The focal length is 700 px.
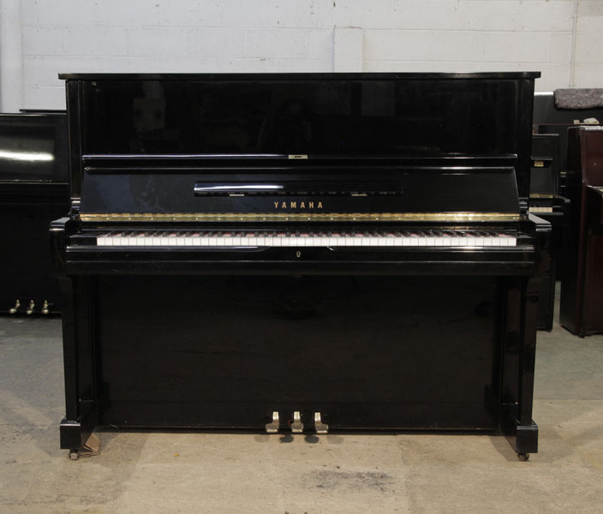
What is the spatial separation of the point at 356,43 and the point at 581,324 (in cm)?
271

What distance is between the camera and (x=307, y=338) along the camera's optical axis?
105 inches

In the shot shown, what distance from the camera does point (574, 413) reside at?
3021 mm

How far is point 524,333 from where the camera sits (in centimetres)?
249

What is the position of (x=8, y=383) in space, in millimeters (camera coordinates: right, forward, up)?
(-1414, 3367, -611)

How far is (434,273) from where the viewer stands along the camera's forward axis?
2.37 metres

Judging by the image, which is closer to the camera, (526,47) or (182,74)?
(182,74)

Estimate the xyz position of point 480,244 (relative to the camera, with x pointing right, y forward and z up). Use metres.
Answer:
(0.61, 2.36, 0.04)

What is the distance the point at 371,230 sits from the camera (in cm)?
247

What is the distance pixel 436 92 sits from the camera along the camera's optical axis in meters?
2.57

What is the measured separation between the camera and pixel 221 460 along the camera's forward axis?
254 centimetres

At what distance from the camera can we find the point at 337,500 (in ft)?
7.39

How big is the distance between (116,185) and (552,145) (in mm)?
2852

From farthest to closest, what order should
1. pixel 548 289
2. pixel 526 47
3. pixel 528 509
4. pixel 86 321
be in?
pixel 526 47 → pixel 548 289 → pixel 86 321 → pixel 528 509

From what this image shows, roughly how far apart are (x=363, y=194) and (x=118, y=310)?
103cm

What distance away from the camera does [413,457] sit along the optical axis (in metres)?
2.56

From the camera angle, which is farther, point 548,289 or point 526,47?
point 526,47

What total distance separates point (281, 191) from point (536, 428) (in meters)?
1.26

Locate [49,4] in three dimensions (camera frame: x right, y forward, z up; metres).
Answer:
(-1.95, 5.39, 1.95)

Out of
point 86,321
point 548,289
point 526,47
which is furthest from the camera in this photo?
point 526,47

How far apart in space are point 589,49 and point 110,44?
385 centimetres

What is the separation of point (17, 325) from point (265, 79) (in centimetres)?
270

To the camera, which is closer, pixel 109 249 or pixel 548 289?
pixel 109 249
